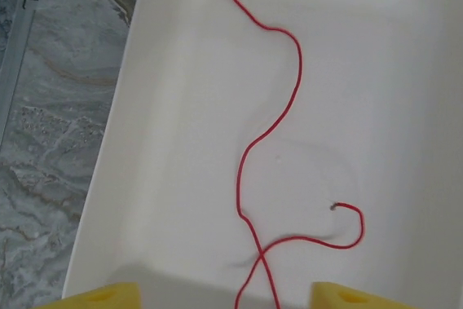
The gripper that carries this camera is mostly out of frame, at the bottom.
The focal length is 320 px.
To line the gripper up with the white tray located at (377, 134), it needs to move 134 mm to the right.
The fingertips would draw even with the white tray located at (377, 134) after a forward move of 200 mm.
